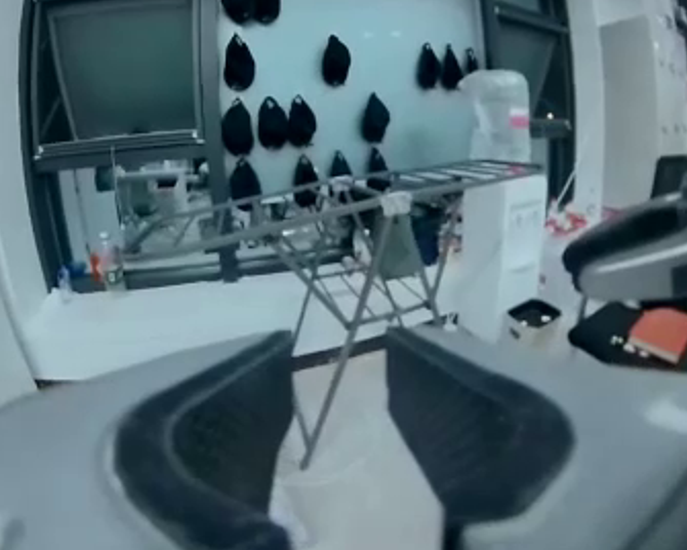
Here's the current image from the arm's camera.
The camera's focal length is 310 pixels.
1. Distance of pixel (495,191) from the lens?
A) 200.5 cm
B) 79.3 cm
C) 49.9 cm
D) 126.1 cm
D)
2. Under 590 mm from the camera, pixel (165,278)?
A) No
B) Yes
A)
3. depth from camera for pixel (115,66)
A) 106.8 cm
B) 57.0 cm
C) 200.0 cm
A)
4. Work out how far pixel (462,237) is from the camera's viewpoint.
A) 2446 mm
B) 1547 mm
B)
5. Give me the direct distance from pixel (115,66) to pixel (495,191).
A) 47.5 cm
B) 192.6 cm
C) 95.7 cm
B)
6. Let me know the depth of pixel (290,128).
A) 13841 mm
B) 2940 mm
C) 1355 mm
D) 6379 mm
C)
